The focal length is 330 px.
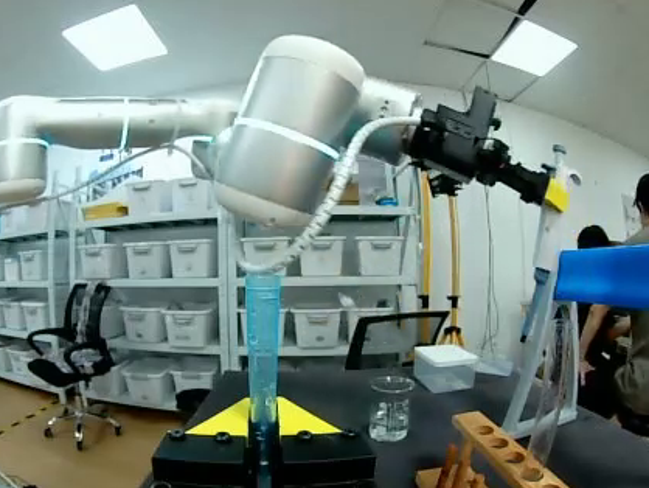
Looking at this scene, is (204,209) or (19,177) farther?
(204,209)

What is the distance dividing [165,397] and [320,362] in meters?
1.05

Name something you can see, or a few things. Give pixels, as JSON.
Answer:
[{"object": "test tube", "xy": [263, 330]}]

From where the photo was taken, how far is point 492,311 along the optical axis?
2504 millimetres

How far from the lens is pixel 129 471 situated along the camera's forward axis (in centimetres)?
110.1

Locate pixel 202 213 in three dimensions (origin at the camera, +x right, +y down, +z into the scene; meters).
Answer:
(-0.738, -0.197, 1.910)

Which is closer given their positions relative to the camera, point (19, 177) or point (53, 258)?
point (19, 177)

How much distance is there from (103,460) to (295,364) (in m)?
1.34

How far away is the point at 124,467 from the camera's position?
1133 mm

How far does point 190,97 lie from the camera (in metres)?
2.55

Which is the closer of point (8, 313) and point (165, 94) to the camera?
point (8, 313)

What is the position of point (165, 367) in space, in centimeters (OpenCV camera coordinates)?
(-104.6, 81.6, 188.4)

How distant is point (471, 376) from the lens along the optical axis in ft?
1.92

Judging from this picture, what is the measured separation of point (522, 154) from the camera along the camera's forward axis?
8.793ft

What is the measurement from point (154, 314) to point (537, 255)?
1.99 metres

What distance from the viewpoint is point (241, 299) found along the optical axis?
81.35 inches

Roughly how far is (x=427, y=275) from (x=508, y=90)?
7.107 ft

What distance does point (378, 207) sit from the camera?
1975mm
